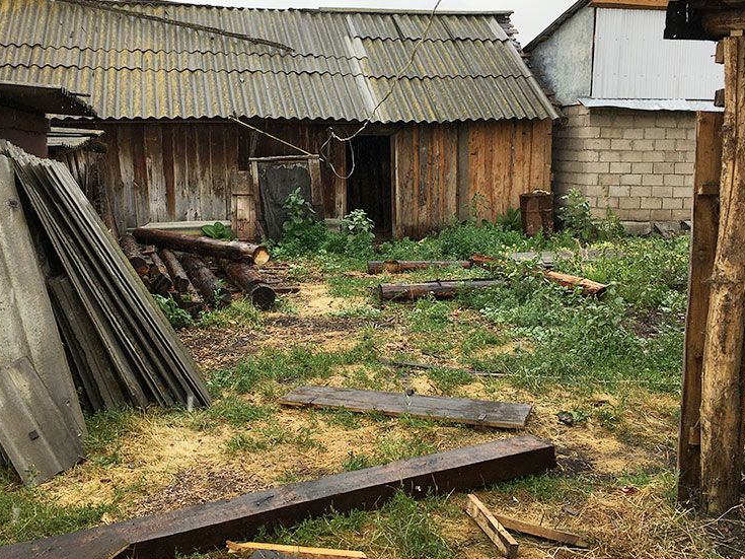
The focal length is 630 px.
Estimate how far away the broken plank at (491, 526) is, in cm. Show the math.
Opposite edges: (467, 499), (517, 556)
Real size ≈ 38.9 cm
Size in the image = √((517 − 467)² + (556 − 499)²) = 76 px
Distance from the camera = focal length × real size ÷ size in the image = 630 × 38.9 ÷ 76 = 322.5 cm
